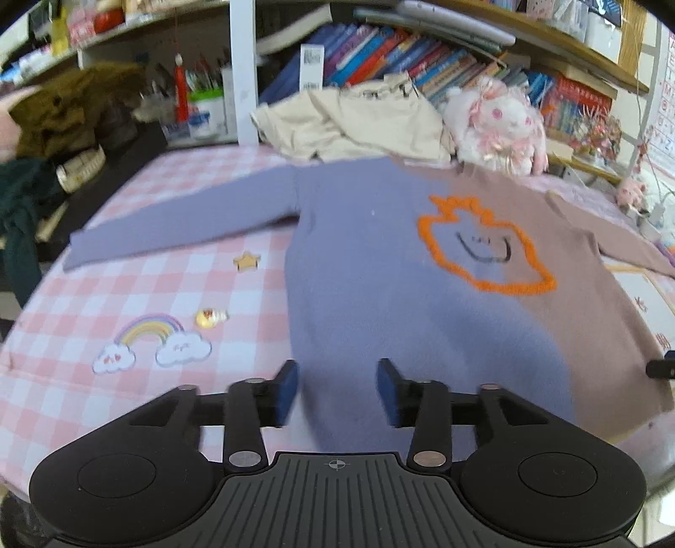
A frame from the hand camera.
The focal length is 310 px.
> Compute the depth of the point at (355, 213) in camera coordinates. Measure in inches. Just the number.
12.9
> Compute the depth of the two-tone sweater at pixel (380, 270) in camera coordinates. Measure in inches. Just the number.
10.5
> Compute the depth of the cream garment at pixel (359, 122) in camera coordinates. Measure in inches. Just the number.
18.5
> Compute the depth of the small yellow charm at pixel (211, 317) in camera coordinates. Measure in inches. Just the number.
9.0
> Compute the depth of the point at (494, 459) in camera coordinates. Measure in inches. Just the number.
2.2
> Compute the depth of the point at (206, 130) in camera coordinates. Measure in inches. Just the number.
21.2
